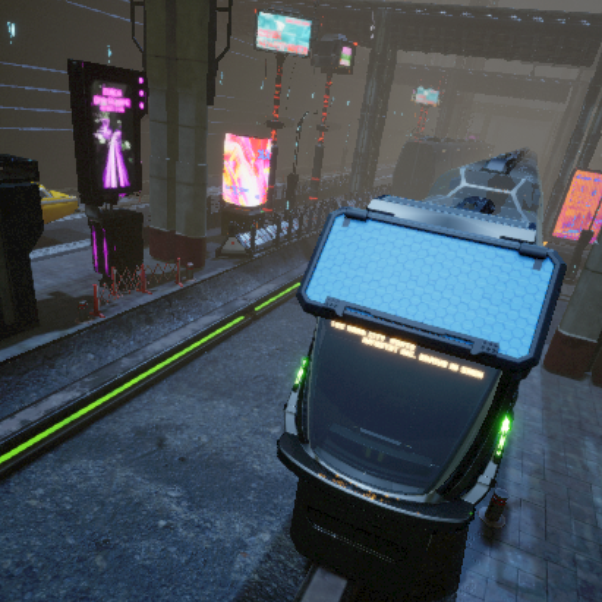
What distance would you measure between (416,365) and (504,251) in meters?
2.34

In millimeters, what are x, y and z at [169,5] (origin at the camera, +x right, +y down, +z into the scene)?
(-3940, -8706, 15188)

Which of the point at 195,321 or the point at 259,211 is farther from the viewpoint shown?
the point at 259,211

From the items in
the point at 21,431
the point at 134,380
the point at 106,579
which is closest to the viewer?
the point at 106,579

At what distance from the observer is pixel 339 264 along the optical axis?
17.9ft

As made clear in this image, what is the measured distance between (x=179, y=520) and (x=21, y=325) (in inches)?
261

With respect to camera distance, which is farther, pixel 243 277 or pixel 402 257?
pixel 243 277

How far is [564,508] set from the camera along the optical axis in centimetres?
796

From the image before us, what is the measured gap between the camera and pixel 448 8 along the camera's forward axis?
30.0 metres

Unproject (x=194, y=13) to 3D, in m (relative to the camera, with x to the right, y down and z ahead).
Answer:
(-3.11, -8.23, 14.77)

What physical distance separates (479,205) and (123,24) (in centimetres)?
2896

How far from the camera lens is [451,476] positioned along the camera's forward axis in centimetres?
530

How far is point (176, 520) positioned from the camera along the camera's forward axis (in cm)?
799

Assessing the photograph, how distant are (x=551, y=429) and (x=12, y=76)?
27.6 meters

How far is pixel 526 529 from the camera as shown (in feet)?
24.2

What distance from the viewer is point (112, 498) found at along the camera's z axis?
327 inches

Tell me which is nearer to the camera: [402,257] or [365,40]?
[402,257]

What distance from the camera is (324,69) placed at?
97.4 ft

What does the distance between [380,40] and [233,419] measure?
3008 centimetres

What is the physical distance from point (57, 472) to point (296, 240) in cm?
1663

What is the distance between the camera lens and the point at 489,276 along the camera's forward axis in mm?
4957

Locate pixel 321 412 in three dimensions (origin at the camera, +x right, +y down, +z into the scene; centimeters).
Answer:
(28, 153, 619)

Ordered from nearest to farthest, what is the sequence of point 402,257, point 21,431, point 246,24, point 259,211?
point 402,257
point 21,431
point 259,211
point 246,24
